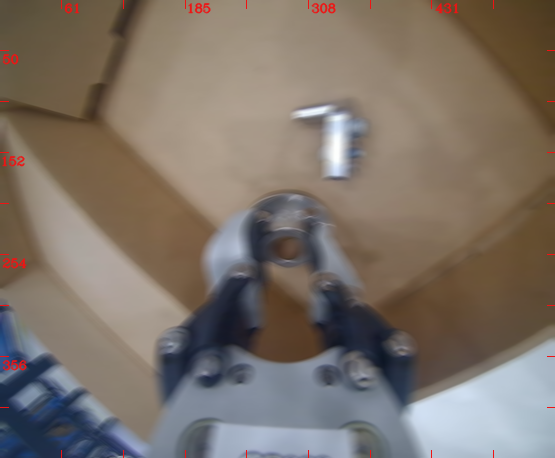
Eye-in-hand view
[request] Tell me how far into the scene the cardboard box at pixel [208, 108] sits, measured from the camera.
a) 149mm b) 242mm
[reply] a) 149mm
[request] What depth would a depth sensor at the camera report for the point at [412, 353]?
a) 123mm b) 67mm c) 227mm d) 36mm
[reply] b) 67mm
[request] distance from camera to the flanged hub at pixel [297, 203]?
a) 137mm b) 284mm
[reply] a) 137mm
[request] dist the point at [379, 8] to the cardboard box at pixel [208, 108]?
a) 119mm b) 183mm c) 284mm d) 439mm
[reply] a) 119mm
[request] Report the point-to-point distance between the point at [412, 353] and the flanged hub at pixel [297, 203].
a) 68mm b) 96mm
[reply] b) 96mm
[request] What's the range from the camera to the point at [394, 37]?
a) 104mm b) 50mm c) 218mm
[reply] a) 104mm
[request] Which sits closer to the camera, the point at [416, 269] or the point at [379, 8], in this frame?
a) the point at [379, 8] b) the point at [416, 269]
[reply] a) the point at [379, 8]
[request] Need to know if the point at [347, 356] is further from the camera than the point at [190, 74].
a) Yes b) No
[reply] b) No
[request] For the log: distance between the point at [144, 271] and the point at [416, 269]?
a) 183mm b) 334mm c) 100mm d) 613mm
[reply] a) 183mm
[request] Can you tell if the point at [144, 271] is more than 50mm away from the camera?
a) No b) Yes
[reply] b) Yes
